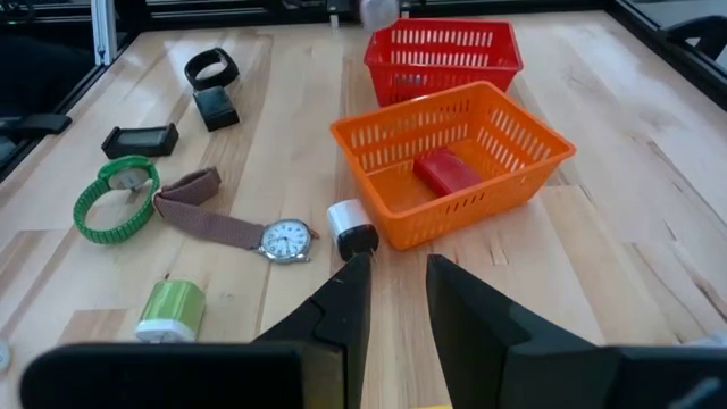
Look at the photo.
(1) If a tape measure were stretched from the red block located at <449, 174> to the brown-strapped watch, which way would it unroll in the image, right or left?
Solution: Left
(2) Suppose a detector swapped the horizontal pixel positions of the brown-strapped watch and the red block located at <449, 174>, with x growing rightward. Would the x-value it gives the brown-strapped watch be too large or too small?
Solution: Too large
